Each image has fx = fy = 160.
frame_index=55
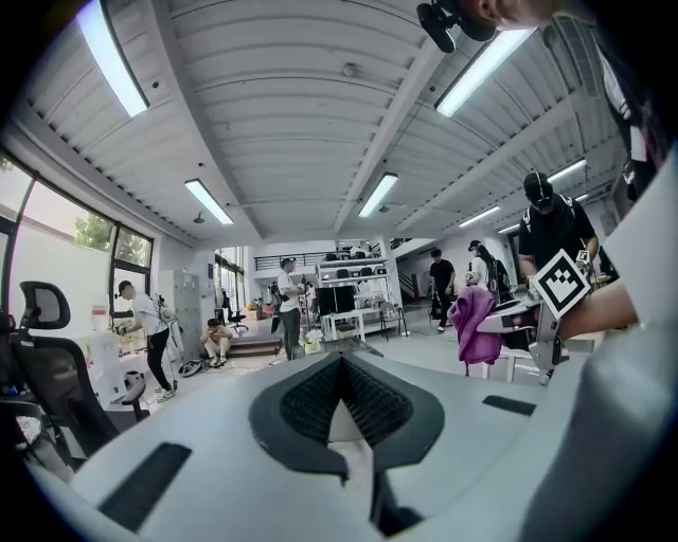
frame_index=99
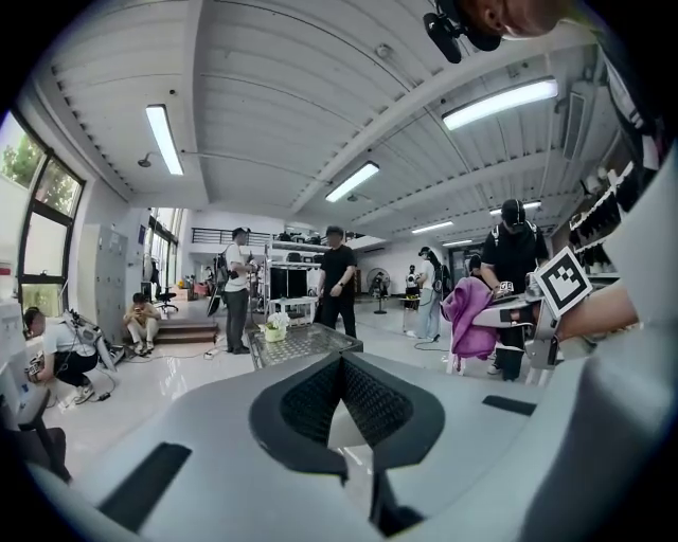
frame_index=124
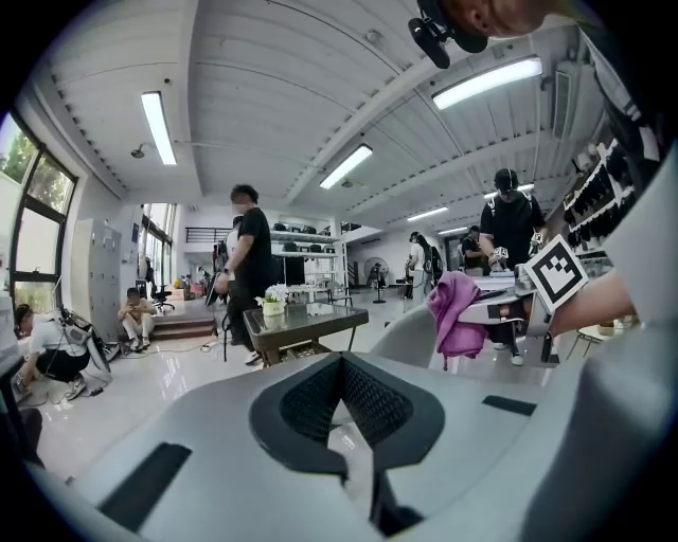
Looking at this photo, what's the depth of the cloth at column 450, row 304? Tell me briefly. 0.21 metres from the camera.
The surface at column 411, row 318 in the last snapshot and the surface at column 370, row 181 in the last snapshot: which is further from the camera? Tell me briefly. The surface at column 370, row 181 in the last snapshot is further away.
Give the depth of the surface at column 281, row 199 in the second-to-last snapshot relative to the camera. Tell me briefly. Depth: 3.42 metres.
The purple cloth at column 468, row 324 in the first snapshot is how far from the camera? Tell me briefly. 0.21 metres.
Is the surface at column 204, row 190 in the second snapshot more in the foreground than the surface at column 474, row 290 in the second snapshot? No
